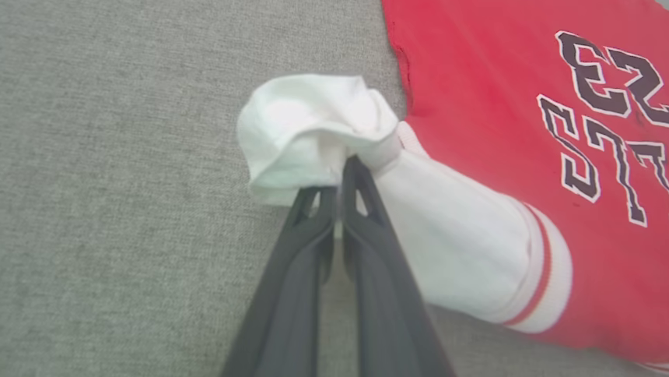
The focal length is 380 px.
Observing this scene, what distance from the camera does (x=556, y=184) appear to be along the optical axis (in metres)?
0.198

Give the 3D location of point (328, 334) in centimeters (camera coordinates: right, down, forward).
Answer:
(-0.2, 5.5, 15.1)

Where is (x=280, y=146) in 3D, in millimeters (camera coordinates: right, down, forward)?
(-12, -10, 87)

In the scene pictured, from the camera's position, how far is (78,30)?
0.603ft

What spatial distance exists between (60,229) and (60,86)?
2.66 inches

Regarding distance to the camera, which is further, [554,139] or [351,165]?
[554,139]

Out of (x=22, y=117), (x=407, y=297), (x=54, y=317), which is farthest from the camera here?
(x=22, y=117)

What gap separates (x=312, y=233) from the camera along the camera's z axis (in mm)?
77

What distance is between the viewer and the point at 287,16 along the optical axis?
21.8 cm

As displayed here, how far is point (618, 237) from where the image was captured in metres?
0.192

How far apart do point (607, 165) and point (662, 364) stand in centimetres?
10.4

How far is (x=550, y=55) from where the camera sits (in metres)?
0.255

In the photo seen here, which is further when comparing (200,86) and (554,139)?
(554,139)

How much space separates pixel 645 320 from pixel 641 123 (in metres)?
0.147

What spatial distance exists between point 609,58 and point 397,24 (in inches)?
7.05

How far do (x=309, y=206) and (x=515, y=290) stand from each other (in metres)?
0.074

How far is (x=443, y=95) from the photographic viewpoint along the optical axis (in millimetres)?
208

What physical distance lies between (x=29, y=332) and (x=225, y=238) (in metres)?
0.070

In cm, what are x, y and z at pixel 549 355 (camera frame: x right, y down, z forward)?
(9.4, 7.3, 16.8)

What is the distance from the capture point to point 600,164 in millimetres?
212

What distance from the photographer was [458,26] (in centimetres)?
23.8

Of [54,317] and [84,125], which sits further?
[84,125]

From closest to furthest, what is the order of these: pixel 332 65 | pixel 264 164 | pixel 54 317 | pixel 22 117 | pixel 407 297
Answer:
pixel 407 297 → pixel 264 164 → pixel 54 317 → pixel 22 117 → pixel 332 65
